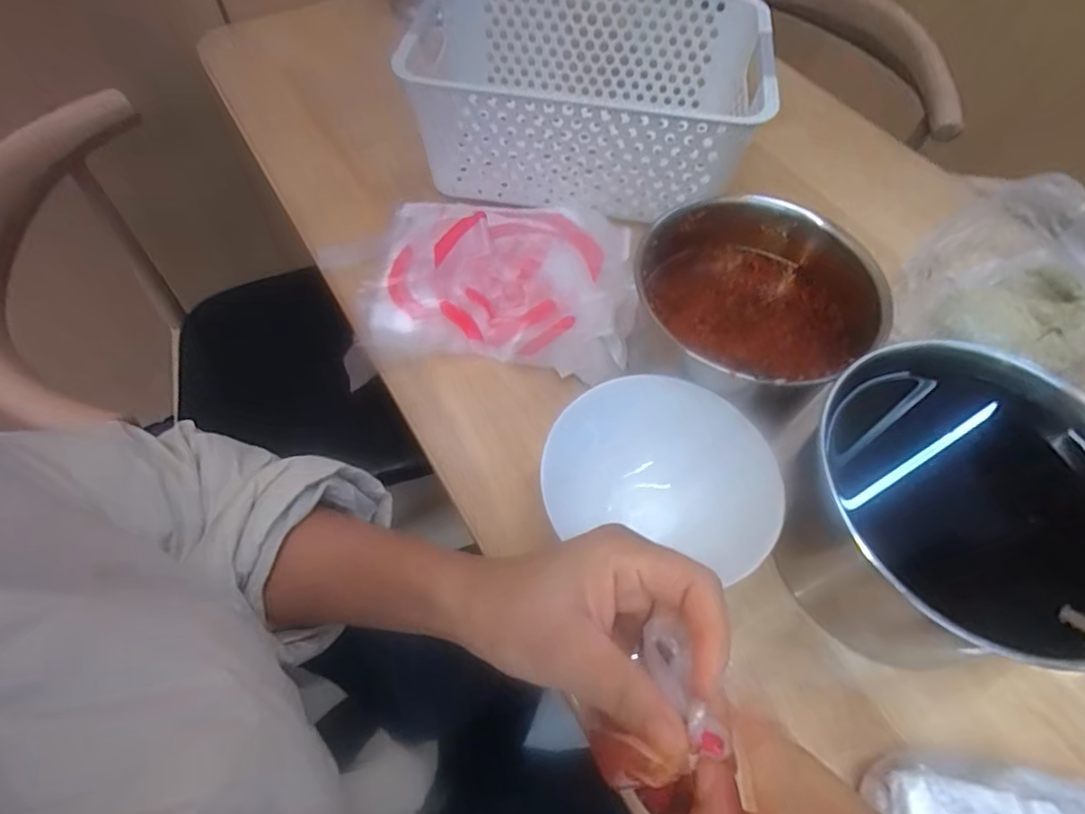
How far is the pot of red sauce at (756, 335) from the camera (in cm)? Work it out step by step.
Opposite edges: (636, 318), (892, 318)
True size ~ 18.5 cm
Size in pixels = 892 - 636 = 256 px
Focal length ~ 560 px
Depth = focal length * true size / size in pixels = 560 * 18.5 / 256 = 40.5 cm
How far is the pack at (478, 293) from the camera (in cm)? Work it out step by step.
Opposite edges: (320, 262), (636, 303)
True size ~ 26.6 cm
Size in pixels = sqrt((636 - 320)**2 + (303 - 262)**2) = 319 px
Depth = focal length * true size / size in pixels = 560 * 26.6 / 319 = 46.7 cm
